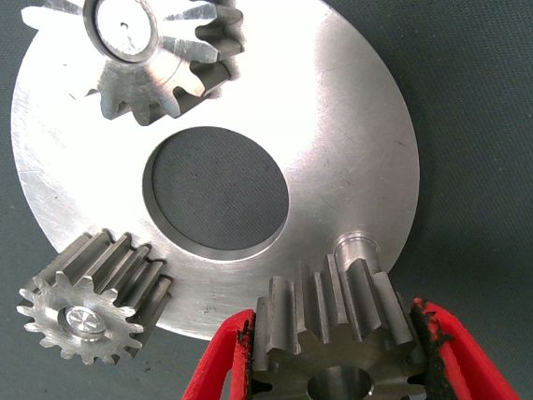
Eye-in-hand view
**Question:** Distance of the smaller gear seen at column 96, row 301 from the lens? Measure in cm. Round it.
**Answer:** Roughly 11 cm.

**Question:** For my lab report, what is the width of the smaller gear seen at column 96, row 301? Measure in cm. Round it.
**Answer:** Roughly 4 cm.

